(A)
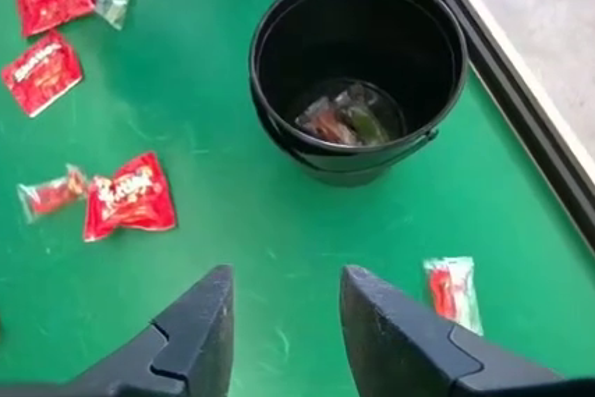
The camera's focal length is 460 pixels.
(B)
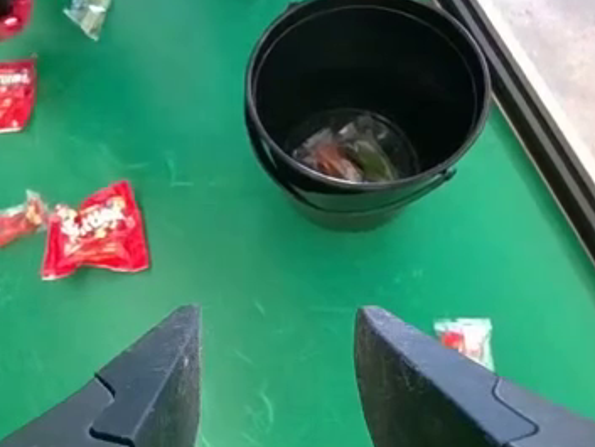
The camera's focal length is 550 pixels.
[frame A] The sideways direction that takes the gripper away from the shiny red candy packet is right.
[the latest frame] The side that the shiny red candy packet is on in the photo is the left.
